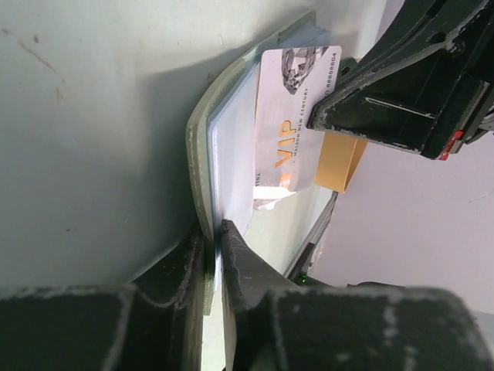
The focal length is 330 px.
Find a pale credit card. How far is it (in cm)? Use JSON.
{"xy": [299, 69], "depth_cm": 16.2}
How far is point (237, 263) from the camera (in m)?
0.093
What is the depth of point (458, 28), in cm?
17.2
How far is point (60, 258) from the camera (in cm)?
8.8
